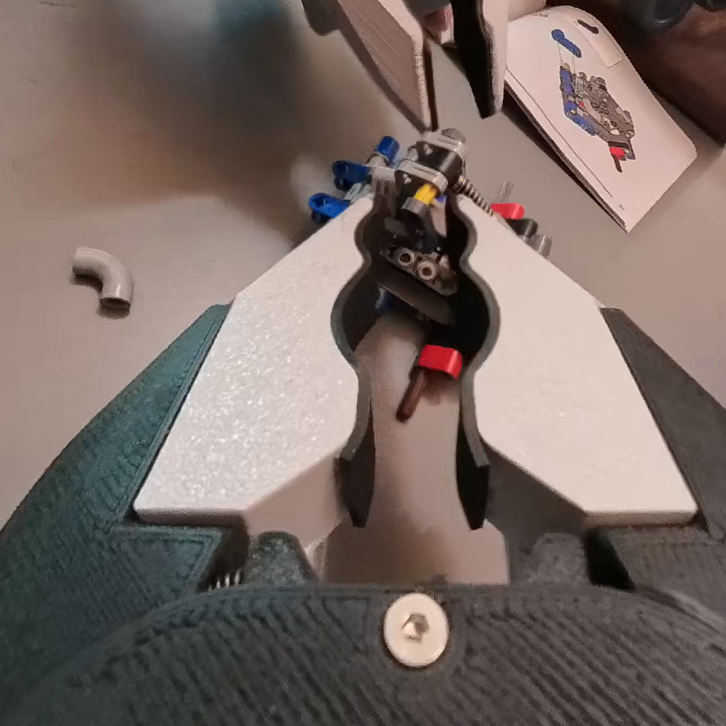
In this photo, of point (x=219, y=616) and point (x=391, y=314), the one closer to the camera is point (x=219, y=616).
Of point (x=196, y=108) and point (x=526, y=495), the more distant from the viewpoint is point (x=196, y=108).
The estimated depth of point (x=425, y=468) from the camera is 6.9 in.
The straight-line distance between point (x=425, y=468) and point (x=219, y=616) is 4.8 in.
The range from the camera to point (x=594, y=93) is 10.2 in.
The 3D distance between point (x=709, y=22) and point (x=594, y=93) comes to 3.1 in.
In camera coordinates, point (x=709, y=22) has a depth of 9.9 in.
Between point (x=196, y=108) and point (x=526, y=495), the distance is 7.2 in.
